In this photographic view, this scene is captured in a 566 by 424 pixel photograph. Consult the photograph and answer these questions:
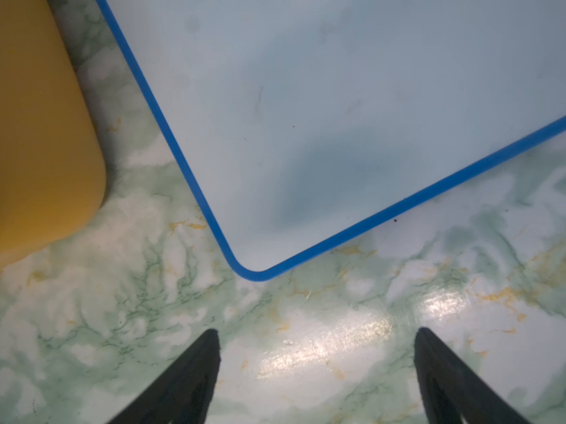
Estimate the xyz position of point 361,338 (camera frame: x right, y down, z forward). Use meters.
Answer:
(0.046, 0.069, 0.135)

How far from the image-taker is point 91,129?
154 mm

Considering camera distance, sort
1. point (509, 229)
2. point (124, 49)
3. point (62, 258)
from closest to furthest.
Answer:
point (509, 229), point (124, 49), point (62, 258)

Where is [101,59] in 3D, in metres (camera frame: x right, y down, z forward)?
(-0.112, -0.089, 0.159)

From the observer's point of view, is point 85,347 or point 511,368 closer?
point 511,368

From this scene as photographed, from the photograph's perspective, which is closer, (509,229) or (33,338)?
(509,229)

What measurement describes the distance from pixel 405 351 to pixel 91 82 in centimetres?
24.5

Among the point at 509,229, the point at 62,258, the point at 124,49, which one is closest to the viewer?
the point at 509,229

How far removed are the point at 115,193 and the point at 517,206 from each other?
0.772 ft

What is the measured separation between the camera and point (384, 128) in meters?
0.117

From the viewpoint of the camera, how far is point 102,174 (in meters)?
0.155

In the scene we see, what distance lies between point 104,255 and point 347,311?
167mm

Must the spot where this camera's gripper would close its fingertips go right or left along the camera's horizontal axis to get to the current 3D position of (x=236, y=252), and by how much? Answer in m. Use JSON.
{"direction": "left", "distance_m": 0.039}

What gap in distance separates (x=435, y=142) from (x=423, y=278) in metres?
0.067

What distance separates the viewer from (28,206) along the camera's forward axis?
0.125 m

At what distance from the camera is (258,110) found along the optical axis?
0.135 m

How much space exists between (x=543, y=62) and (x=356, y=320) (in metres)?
0.151

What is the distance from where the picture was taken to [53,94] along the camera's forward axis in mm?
137

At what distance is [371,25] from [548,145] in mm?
102

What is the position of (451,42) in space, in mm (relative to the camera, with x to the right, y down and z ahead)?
(81, -76, 105)

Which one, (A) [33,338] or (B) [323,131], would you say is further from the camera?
(A) [33,338]

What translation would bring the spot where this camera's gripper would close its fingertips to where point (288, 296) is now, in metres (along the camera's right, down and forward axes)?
(-0.007, -0.001, 0.049)

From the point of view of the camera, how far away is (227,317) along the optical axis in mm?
157

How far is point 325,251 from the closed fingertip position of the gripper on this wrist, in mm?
50

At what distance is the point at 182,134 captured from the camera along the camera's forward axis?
0.150 meters

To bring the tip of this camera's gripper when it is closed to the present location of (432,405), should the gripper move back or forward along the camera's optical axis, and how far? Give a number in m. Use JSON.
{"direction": "back", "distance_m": 0.020}

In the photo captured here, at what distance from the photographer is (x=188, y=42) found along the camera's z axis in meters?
0.142
